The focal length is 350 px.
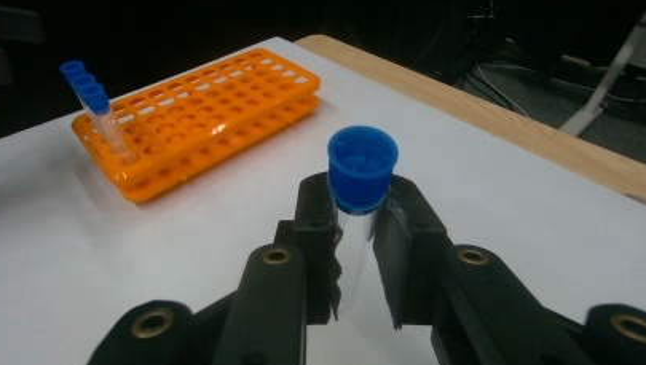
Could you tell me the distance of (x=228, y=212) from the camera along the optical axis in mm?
321

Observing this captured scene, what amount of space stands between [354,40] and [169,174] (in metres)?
1.441

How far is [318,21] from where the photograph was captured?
61.47 inches

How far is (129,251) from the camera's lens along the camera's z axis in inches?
11.50

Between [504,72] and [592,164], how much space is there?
160.1 centimetres

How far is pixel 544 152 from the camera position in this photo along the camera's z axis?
0.406 meters

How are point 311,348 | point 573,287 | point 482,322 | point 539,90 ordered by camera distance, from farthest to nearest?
point 539,90 > point 573,287 > point 311,348 > point 482,322

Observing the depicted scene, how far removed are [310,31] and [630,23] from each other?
4.560 ft

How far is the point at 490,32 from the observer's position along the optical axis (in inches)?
68.82

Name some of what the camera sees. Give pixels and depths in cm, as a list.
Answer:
- blue cap [362,169]: 8.1 cm
- rack [198,109]: 35.9 cm

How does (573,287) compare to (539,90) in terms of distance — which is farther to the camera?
(539,90)

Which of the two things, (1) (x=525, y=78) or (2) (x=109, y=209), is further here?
(1) (x=525, y=78)

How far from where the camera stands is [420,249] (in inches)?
2.94

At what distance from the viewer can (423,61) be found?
59.87 inches

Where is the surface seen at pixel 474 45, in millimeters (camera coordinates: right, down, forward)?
(737, -669, 1691)

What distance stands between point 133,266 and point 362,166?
27.0cm

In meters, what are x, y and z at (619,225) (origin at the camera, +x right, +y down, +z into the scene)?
(0.261, 0.038, 0.305)

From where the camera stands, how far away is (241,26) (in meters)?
1.245
